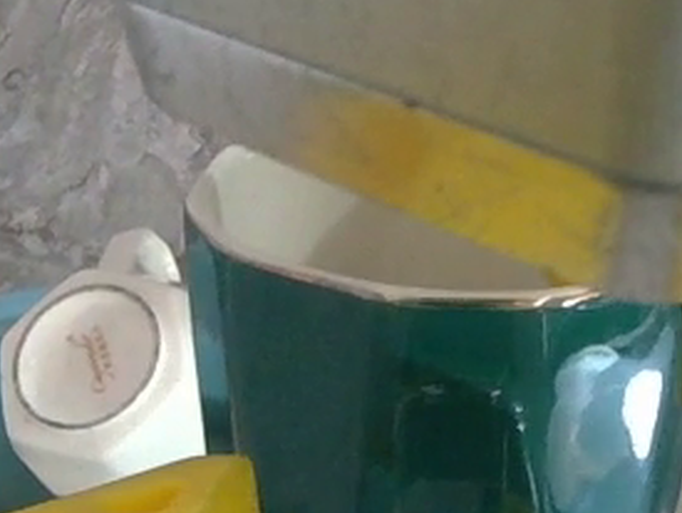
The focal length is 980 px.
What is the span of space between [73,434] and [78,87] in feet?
0.848

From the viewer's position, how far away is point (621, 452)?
0.428 ft

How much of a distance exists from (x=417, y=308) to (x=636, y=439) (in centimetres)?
4.7

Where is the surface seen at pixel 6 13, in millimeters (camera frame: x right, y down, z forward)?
(-184, -135, 548)

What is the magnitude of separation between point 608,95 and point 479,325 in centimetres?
8.0

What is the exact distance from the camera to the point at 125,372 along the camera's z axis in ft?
1.022

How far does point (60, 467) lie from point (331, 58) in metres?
0.286

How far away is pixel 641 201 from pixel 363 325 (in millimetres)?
63

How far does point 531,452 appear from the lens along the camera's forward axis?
0.126 metres

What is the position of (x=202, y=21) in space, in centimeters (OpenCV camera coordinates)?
(-0.7, -1.3, 5.2)

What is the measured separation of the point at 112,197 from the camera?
0.480m

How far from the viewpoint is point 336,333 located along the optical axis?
105 mm

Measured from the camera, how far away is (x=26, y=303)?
376 millimetres

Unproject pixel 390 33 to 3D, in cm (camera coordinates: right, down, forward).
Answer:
(0.2, -1.0, 4.4)

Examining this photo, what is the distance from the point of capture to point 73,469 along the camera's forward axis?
31.2 centimetres

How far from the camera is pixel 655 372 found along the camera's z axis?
0.421 feet

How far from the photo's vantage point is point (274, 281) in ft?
0.347
